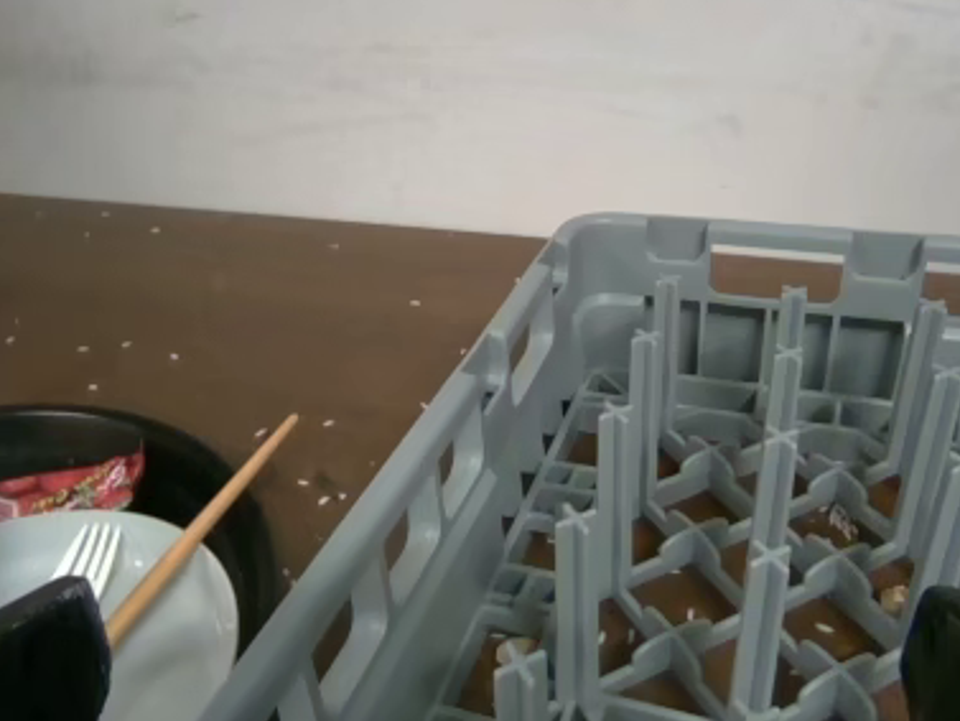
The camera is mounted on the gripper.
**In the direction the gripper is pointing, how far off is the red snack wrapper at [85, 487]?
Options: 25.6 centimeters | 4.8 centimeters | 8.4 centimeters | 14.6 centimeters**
25.6 centimeters

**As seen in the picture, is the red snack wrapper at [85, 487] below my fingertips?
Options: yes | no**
no

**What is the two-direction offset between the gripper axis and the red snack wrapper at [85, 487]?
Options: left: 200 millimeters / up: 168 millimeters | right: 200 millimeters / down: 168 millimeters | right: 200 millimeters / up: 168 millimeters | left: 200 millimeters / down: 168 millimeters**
left: 200 millimeters / down: 168 millimeters

